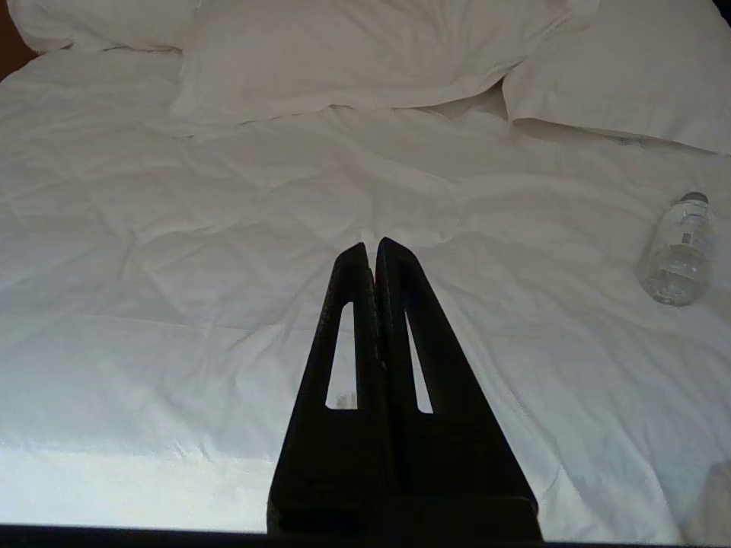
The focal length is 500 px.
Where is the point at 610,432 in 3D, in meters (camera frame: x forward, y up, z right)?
(0.487, -0.153, 0.234)

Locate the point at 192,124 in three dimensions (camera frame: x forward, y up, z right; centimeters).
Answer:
(90.0, 27.7, -32.2)

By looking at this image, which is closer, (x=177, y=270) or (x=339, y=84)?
(x=177, y=270)

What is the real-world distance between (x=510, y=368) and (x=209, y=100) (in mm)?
721

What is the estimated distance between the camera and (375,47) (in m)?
0.904

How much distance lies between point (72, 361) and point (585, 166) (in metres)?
0.776

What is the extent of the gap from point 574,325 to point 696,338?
0.418 feet

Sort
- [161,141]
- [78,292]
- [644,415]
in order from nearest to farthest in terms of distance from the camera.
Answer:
[644,415] → [78,292] → [161,141]

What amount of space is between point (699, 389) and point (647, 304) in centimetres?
11.4

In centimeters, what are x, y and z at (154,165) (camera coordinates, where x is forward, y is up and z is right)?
(80.0, 18.0, -35.1)

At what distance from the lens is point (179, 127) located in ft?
2.918

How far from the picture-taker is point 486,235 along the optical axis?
68.8 centimetres

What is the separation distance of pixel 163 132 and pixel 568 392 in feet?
2.541

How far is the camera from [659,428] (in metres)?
0.489

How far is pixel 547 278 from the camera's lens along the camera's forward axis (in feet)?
2.059

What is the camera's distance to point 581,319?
580 mm

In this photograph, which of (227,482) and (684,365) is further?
(684,365)

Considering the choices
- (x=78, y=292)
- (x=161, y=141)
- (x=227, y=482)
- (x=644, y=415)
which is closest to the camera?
(x=227, y=482)

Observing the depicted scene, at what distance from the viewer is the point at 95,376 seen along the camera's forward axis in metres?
0.503

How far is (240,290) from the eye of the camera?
59.2 centimetres

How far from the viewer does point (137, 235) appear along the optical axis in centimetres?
66.6

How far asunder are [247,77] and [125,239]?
1.367 ft
